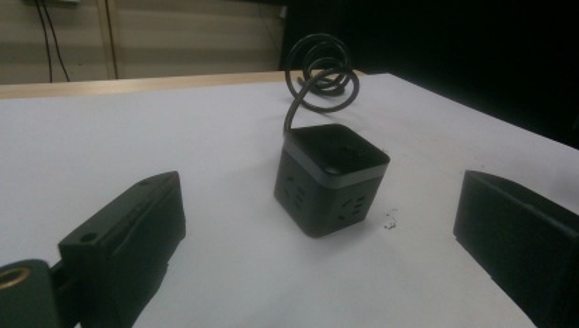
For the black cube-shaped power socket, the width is 74 millimeters.
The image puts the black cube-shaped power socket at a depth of 181 millimeters.
